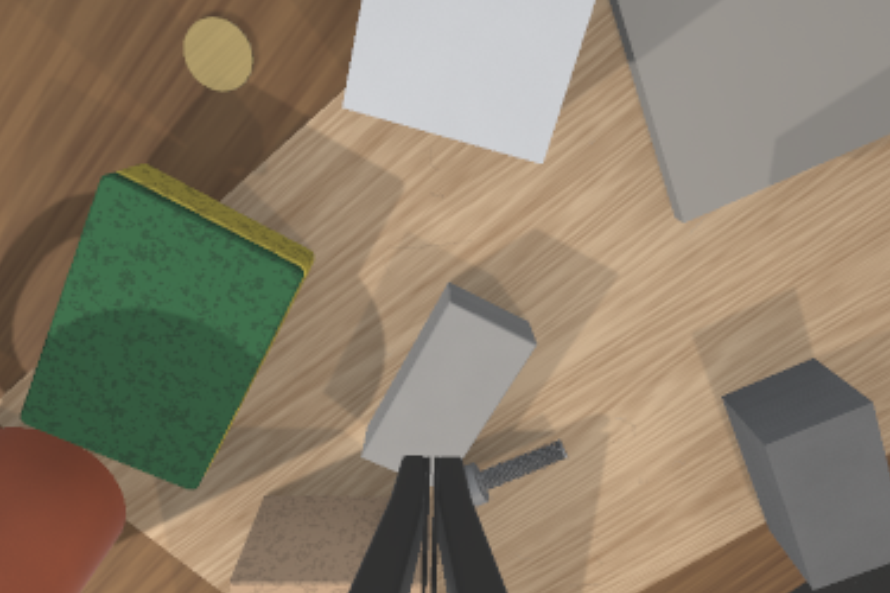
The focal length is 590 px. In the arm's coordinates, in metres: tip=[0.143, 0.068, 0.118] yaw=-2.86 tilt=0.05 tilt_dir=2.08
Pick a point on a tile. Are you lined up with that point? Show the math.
Tile: at (786, 20)
Going straight down, the gripper lands at: (432, 377)
Offset right in the picture ~ 0.115 m
Offset up in the picture ~ 0.131 m
Picture right, in the arm's axes = (cos(yaw), sin(yaw)) = (cos(-2.86), sin(-2.86)) = (-0.961, -0.278)
Picture up, in the arm's axes = (-sin(yaw), cos(yaw)) = (0.278, -0.961)
Move = offset right * picture right + offset up * picture up = 0.115 * (-0.961, -0.278) + 0.131 * (0.278, -0.961) = (-0.074, -0.158) m
Goal = tip + move = (0.143, 0.068) + (-0.074, -0.158) = (0.069, -0.090) m
Length of the move = sqrt((-0.074)**2 + (-0.158)**2) = 0.174 m
Lined up (within 0.02 m)? 0.174 >= 0.02, so no
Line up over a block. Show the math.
Block: at (449, 380)
Going straight down, the gripper lands at: (432, 377)
Offset right in the picture ~ 0.006 m
Offset up in the picture ~ -0.002 m
Picture right, in the arm's axes = (cos(yaw), sin(yaw)) = (cos(-2.86), sin(-2.86)) = (-0.961, -0.278)
Picture up, in the arm's axes = (-sin(yaw), cos(yaw)) = (0.278, -0.961)
Move = offset right * picture right + offset up * picture up = 0.006 * (-0.961, -0.278) + (-0.002) * (0.278, -0.961) = (-0.006, 0.000) m
Goal = tip + move = (0.143, 0.068) + (-0.006, 0.000) = (0.137, 0.068) m
Length of the move = sqrt((-0.006)**2 + 0.000**2) = 0.006 m
Lined up already (within 0.02 m)? 0.006 < 0.02, so yes
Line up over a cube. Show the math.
Cube: at (473, 13)
Going straight down, the gripper lands at: (432, 377)
Offset right in the picture ~ 0.007 m
Offset up in the picture ~ 0.124 m
Picture right, in the arm's axes = (cos(yaw), sin(yaw)) = (cos(-2.86), sin(-2.86)) = (-0.961, -0.278)
Picture up, in the arm's axes = (-sin(yaw), cos(yaw)) = (0.278, -0.961)
Move = offset right * picture right + offset up * picture up = 0.007 * (-0.961, -0.278) + 0.124 * (0.278, -0.961) = (0.028, -0.121) m
Goal = tip + move = (0.143, 0.068) + (0.028, -0.121) = (0.171, -0.053) m
Length of the move = sqrt(0.028**2 + (-0.121)**2) = 0.124 m
Lined up already (within 0.02 m)? 0.124 >= 0.02, so no
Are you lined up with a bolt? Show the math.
Bolt: at (511, 470)
Going straight down, the gripper lands at: (432, 377)
Offset right in the picture ~ 0.037 m
Offset up in the picture ~ -0.053 m
Picture right, in the arm's axes = (cos(yaw), sin(yaw)) = (cos(-2.86), sin(-2.86)) = (-0.961, -0.278)
Picture up, in the arm's axes = (-sin(yaw), cos(yaw)) = (0.278, -0.961)
Move = offset right * picture right + offset up * picture up = 0.037 * (-0.961, -0.278) + (-0.053) * (0.278, -0.961) = (-0.050, 0.041) m
Goal = tip + move = (0.143, 0.068) + (-0.050, 0.041) = (0.093, 0.109) m
Length of the move = sqrt((-0.050)**2 + 0.041**2) = 0.065 m
Lined up (within 0.02 m)? 0.065 >= 0.02, so no
